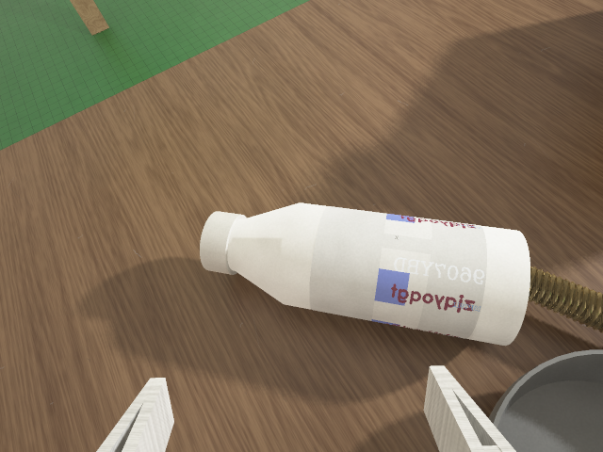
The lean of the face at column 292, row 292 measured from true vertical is 23 deg.
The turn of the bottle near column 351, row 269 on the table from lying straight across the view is 13 deg.
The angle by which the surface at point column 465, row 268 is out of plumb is 76 deg.
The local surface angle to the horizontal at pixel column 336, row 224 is 14 deg.
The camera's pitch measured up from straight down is 31 deg.
